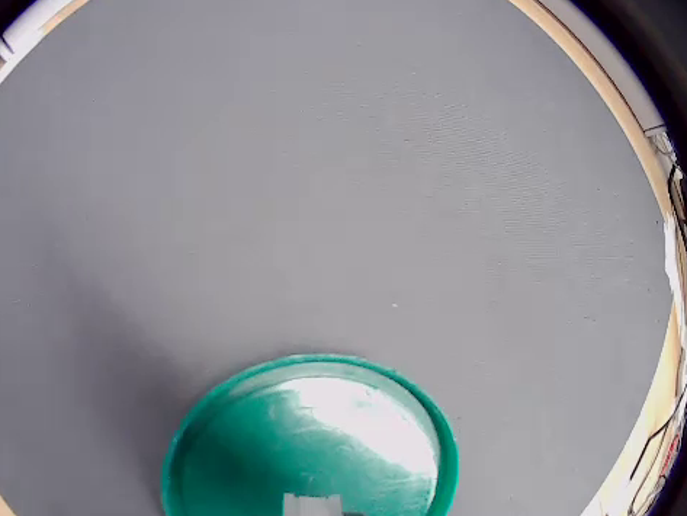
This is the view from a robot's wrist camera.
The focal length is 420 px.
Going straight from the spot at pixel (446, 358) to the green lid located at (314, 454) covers five centimetres.
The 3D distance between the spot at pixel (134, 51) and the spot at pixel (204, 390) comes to twelve centimetres.
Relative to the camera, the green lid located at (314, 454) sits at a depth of ten centimetres.
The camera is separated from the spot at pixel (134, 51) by eleven centimetres.
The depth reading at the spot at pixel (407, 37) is thirteen centimetres.
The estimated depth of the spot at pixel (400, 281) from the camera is eleven centimetres.
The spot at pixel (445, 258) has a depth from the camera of twelve centimetres.
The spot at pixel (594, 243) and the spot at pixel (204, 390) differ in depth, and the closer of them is the spot at pixel (204, 390).
